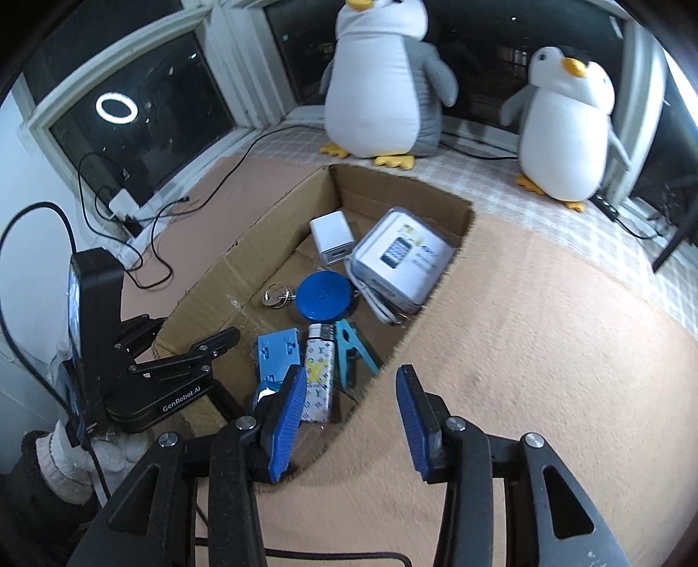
**Question:** Need the farther of the white charger and the teal clothespin from the camera.
**Answer:** The white charger.

**Question:** Need the farther of the patterned lighter and the blue disc from the camera.
**Answer:** The blue disc.

**Question:** Need the farther of the grey-white carton and the open cardboard box from the camera.
**Answer:** The open cardboard box.

**Question:** What depth would a depth sensor at the camera report for the blue plate in mm?
**Answer:** 214mm.

**Question:** How wide is the white charger where the fingers would close on it in mm?
**Answer:** 36mm.

